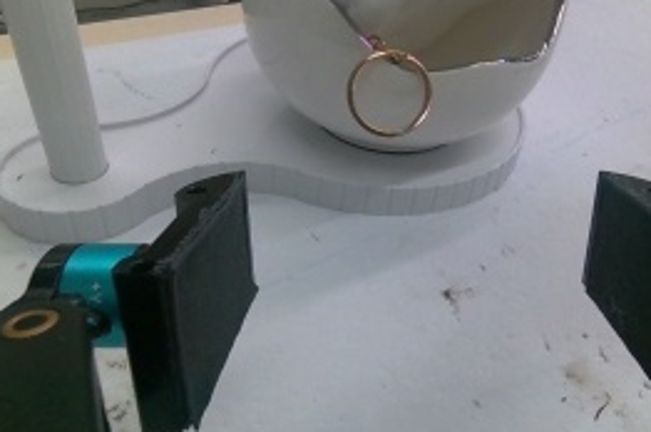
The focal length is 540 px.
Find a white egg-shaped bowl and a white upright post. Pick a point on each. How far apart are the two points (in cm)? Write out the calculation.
White egg-shaped bowl: pixel (306, 43), depth ≈ 19.7 cm
White upright post: pixel (38, 43), depth ≈ 17.2 cm
Offset across the image ≈ 8.4 cm
Depth offset = 19.7 - 17.2 = 2.5 cm
Distance = sqrt(offset across the image^2 + depth offset^2) = sqrt(8.4^2 + 2.5^2) = 8.8 cm
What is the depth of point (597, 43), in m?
0.428
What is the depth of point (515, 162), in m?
0.277
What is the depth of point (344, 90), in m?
0.201
